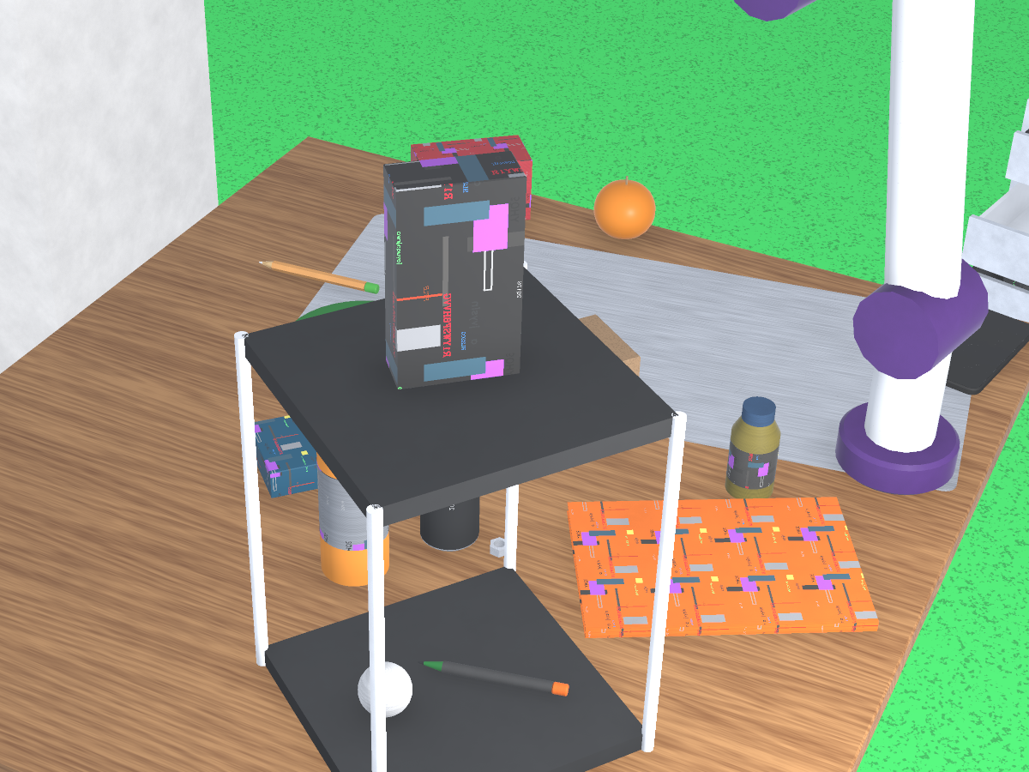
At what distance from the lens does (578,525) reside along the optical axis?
1663mm

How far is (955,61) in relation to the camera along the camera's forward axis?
1.53 metres

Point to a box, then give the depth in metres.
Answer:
(454, 268), 1.244 metres

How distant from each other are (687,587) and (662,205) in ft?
8.15

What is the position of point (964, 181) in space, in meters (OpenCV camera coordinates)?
(0.389, -0.177, 1.599)

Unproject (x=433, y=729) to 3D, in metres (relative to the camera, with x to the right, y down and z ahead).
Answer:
(-0.063, 0.268, 1.441)

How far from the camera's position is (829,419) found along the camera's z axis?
1.83 metres

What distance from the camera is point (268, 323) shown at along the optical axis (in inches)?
76.49

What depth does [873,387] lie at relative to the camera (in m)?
1.72

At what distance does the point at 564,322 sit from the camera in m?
1.37

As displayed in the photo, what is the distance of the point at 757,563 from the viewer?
162.6 centimetres

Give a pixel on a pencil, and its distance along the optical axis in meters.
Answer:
(322, 276), 2.004 meters

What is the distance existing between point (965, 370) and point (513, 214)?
2.654ft

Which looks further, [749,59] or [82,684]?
[749,59]

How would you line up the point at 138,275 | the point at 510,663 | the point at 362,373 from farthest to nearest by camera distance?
the point at 138,275
the point at 510,663
the point at 362,373

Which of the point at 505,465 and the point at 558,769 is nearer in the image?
the point at 505,465

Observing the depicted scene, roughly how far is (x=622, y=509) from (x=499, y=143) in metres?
0.60

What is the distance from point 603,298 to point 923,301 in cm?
46.1

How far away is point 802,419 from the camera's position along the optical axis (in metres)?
1.82
